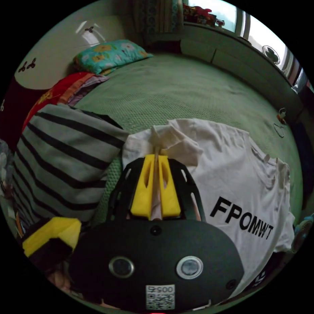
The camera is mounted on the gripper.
Depth of the green bed near 185,89 from the viewer? 352 millimeters
Depth of the spot at pixel 145,111 from the viewer? 291 millimeters
Depth of the white t-shirt near 232,163 from the viewer? 207 millimeters
Depth of the spot at pixel 119,83 from the viewer? 411 millimeters
Depth of the spot at pixel 158,98 from the viewer? 320 millimeters
